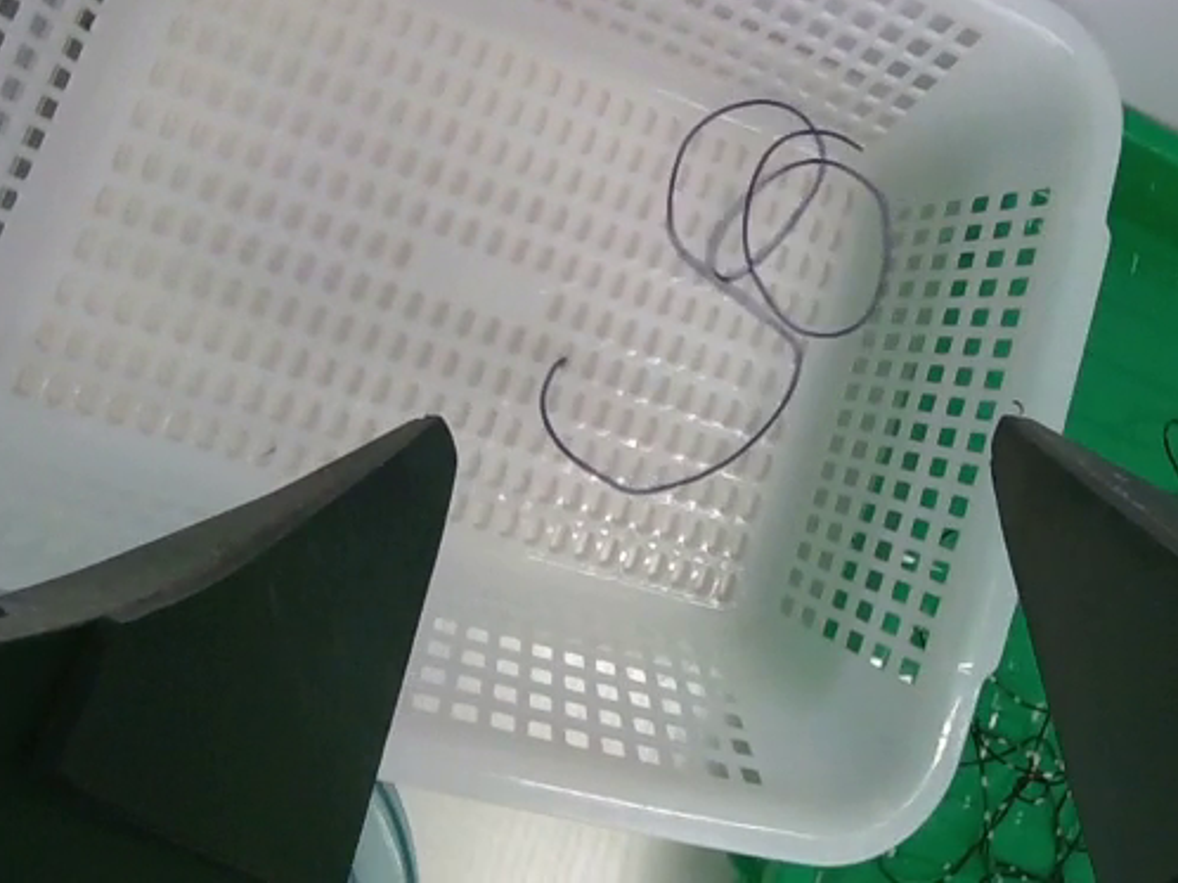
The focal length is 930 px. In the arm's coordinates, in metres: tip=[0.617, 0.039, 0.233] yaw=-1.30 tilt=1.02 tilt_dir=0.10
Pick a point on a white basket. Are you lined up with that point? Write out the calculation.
White basket: at (358, 31)
Going straight down, the gripper lands at: (584, 436)
Error right in the image ≈ -0.085 m
Error up in the image ≈ 0.144 m
Image right, in the arm's axes = (cos(yaw), sin(yaw)) = (cos(-1.30), sin(-1.30)) = (0.267, -0.964)
Image up, in the arm's axes = (-sin(yaw), cos(yaw)) = (0.964, 0.267)
Move = error right × image right + error up × image up = -0.085 × (0.267, -0.964) + 0.144 × (0.964, 0.267) = (0.116, 0.120) m
Goal = tip + move = (0.617, 0.039) + (0.116, 0.120) = (0.733, 0.159) m
Distance to move = √(0.116² + 0.120²) = 0.167 m
Lined up (within 0.02 m)? 0.167 ≥ 0.02, so no
